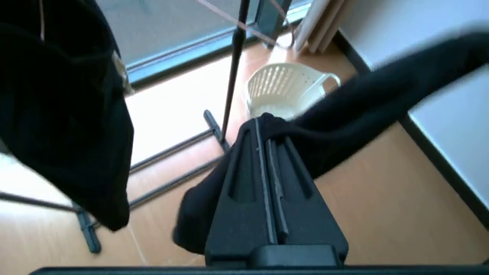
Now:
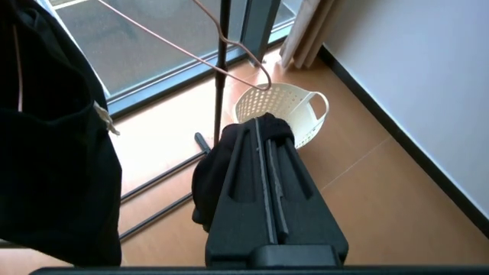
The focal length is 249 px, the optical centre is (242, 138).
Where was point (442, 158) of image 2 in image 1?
[451, 151]
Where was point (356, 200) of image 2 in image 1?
[360, 187]
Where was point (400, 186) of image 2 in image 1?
[406, 177]
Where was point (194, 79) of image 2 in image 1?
[206, 57]
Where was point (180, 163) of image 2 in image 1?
[188, 138]
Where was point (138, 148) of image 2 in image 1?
[148, 121]
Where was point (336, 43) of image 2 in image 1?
[353, 28]
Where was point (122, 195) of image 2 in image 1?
[131, 165]
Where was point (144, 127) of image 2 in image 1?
[155, 102]
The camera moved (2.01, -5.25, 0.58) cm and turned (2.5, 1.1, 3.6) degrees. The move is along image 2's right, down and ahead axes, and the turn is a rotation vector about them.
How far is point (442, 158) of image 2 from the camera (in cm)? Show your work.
In image 1: (451, 151)
Lens distortion: small
Corrected for the turn = (451, 151) rotated by (-2.5, -1.1, -3.6) degrees = (444, 149)
Parallax in y = 149 - 158 = -9 px, too small to triangulate
Estimated depth ~ 138.5 cm
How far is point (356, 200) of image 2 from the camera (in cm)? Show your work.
In image 1: (360, 187)
Lens distortion: small
Corrected for the turn = (360, 187) rotated by (-2.5, -1.1, -3.6) degrees = (358, 190)
Parallax in y = 190 - 200 = -10 px
Pixels from centre = 190 - 138 = 52 px
Depth = (focal length * move down - pixels from centre * move ahead) / parallax = (249 * (-5.25) - 52 * 0.58) / (-10) = (-1307.25 - 30.16) / (-10) = -1337.41 / (-10) = 133.7 cm
